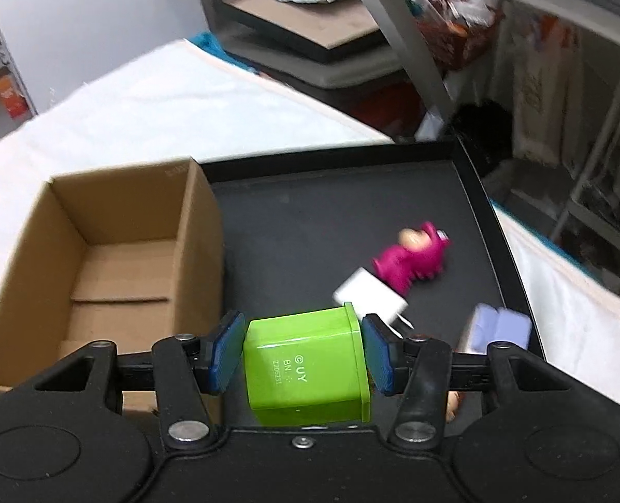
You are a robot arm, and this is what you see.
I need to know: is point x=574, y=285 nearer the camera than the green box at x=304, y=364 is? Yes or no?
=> No.
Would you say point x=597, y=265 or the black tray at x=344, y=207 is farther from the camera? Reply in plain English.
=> Point x=597, y=265 is further.
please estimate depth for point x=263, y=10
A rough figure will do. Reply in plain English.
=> I'd estimate 67 cm.
